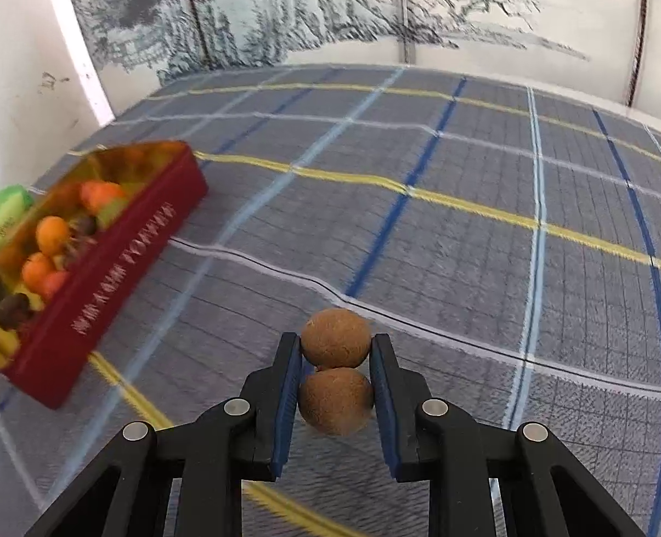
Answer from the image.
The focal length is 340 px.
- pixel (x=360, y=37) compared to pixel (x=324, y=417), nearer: pixel (x=324, y=417)
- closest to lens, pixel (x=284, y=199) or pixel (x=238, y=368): pixel (x=238, y=368)
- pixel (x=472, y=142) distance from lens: 29.1 cm
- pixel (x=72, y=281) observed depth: 16.5 cm
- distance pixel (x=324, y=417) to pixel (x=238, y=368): 8.1 cm
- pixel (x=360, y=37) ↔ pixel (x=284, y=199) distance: 55.3 cm
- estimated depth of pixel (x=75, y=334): 16.9 cm
